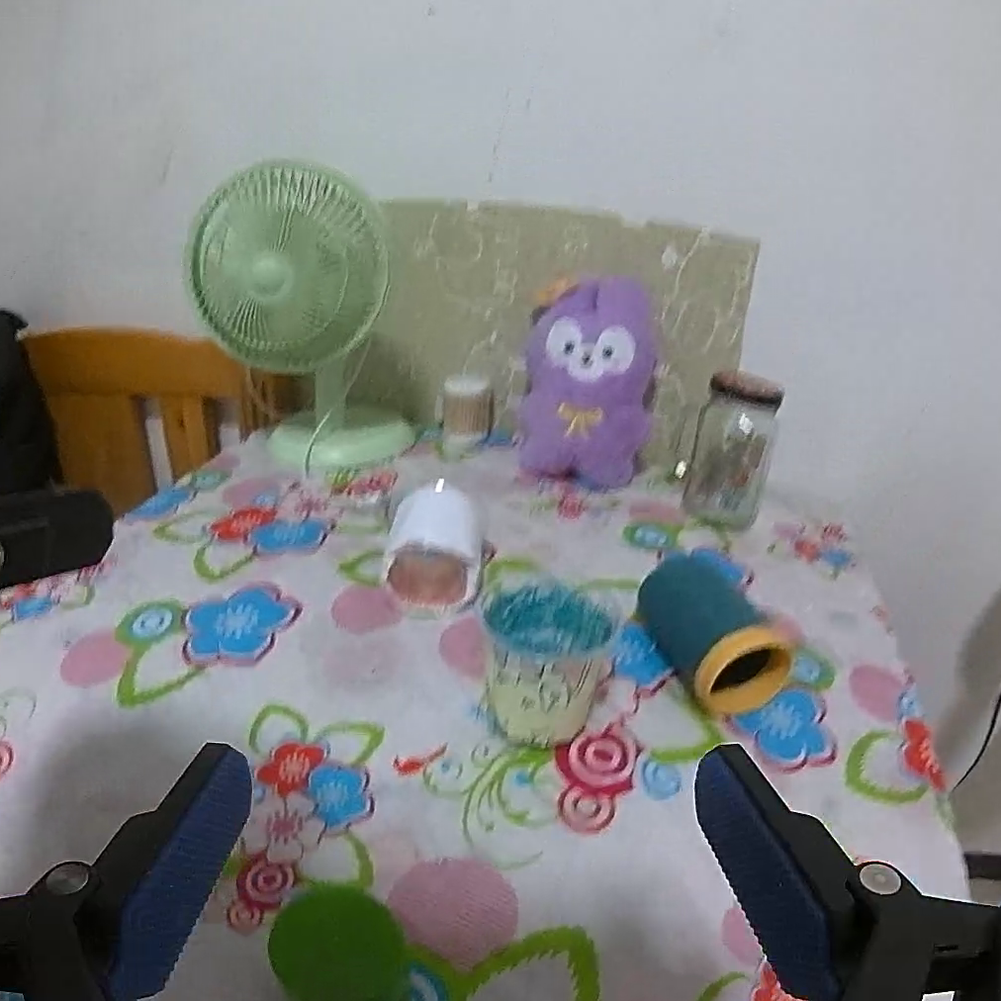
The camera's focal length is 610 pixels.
With 12 o'clock as straight ahead, which is closer to the direction of the green fan for a viewer in front of the camera looking back at it: 3 o'clock or 9 o'clock?
Answer: 3 o'clock
Which of the image's two halves, left or right, should you print if you want the green fan out of the print?
Answer: right
